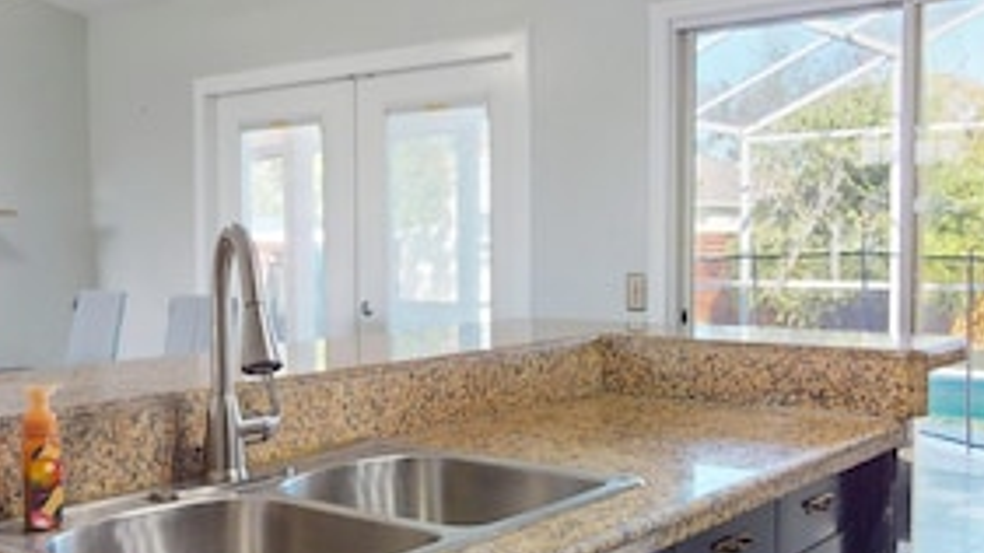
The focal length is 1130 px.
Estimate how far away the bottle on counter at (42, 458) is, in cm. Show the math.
Edges: (42, 385), (42, 532)
Real size ≈ 17.6 cm
Size in pixels = 532 − 385 = 147 px
Distance = focal length × real size / size in pixels = 1130 × 17.6 / 147 = 135.3 cm
